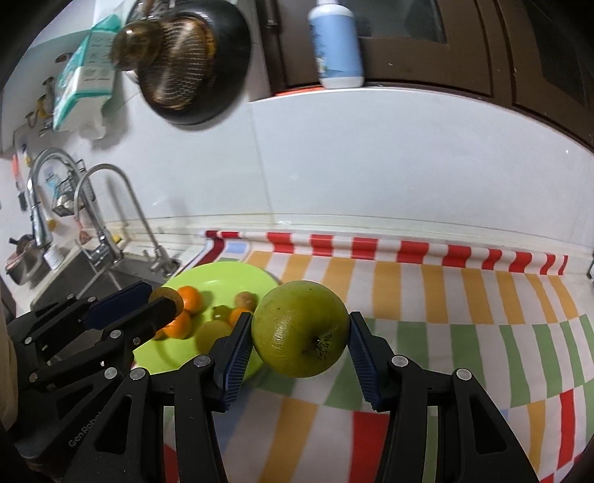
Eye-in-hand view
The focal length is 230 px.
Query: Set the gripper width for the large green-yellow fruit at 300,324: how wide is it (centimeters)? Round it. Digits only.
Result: 5
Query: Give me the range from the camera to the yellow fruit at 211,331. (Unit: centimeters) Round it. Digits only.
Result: 22
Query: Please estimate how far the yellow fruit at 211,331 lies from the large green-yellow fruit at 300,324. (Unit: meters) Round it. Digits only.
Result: 0.16
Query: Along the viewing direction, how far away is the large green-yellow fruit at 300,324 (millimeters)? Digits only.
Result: 94
